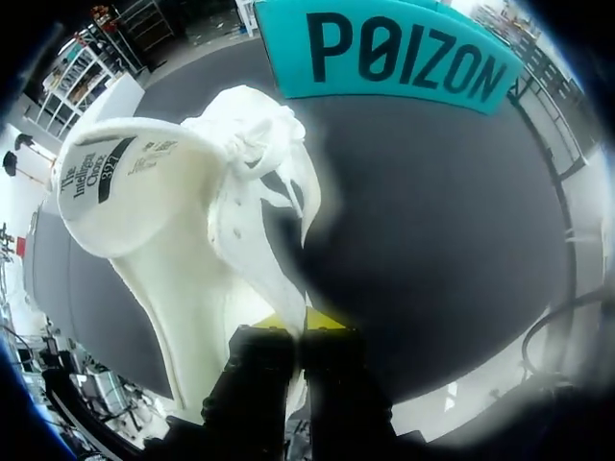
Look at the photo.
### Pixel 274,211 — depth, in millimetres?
206mm

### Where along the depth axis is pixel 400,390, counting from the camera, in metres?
0.150m

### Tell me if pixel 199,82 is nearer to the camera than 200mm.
nope

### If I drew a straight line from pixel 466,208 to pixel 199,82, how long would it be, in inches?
19.6in

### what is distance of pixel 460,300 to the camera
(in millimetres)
163mm

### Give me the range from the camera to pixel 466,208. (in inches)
7.2in

